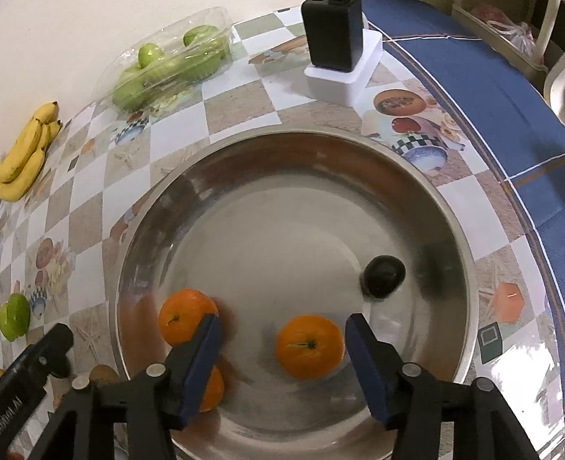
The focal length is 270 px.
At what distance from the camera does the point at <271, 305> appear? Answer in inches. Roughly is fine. 7
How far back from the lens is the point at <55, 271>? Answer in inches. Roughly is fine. 9
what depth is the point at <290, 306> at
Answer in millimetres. 165
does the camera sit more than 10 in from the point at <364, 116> No.
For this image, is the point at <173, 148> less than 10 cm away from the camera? No.
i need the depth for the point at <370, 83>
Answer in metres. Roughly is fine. 0.23
